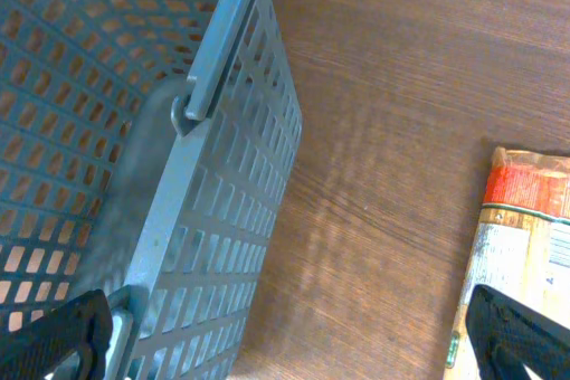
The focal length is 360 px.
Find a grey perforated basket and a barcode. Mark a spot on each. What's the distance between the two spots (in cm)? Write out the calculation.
Grey perforated basket: pixel (91, 200), depth ≈ 44.2 cm
Barcode: pixel (564, 235), depth ≈ 32.8 cm
Gap in the image plane ≈ 49.6 cm
Depth gap = 44.2 − 32.8 = 11.4 cm
Total distance = √(gap in the image plane² + depth gap²) = √(49.6² + 11.4²) = 50.9 cm
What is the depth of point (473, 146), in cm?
40.4
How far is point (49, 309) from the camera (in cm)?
41.7
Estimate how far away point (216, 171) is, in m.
0.203
